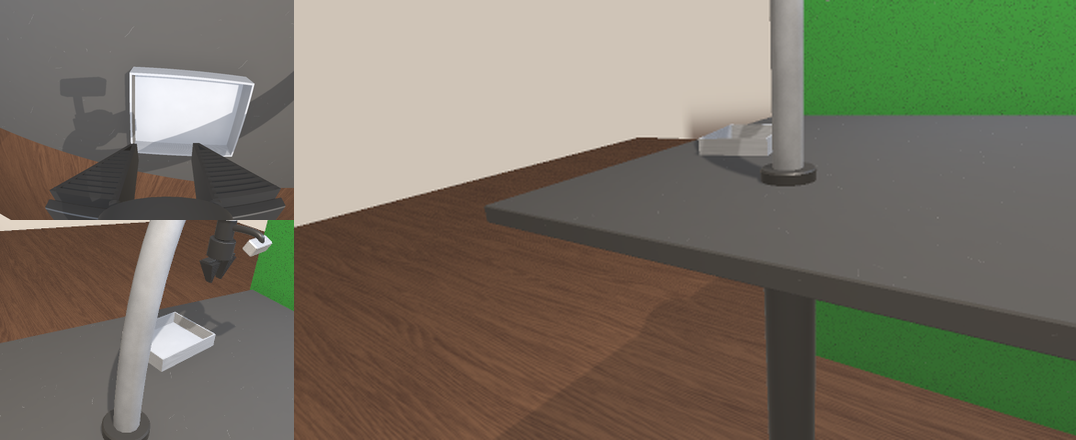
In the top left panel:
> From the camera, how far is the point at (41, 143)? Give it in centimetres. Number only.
40.0
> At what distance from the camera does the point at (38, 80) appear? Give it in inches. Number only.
12.6
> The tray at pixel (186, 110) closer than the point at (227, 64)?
No
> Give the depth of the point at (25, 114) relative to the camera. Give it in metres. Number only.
0.365
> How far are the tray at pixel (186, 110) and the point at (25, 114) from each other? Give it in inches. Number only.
14.2
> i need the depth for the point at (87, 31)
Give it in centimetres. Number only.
27.2
